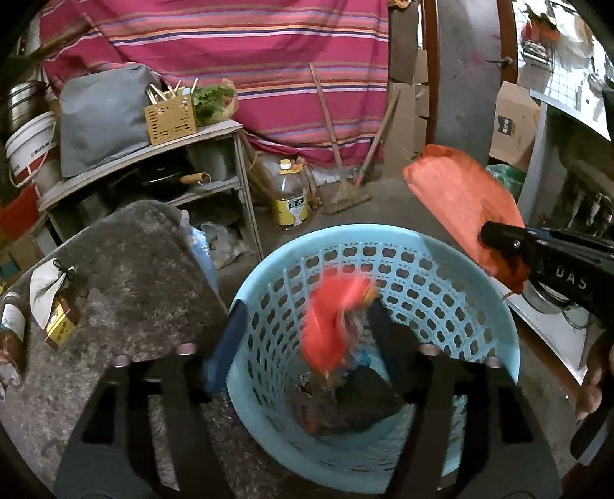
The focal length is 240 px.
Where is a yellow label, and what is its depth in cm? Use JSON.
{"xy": [291, 212], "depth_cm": 104.3}
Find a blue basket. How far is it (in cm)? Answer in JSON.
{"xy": [433, 290], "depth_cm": 25.0}
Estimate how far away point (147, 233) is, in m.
0.282
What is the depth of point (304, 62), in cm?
95.3
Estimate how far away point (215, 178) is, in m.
0.743
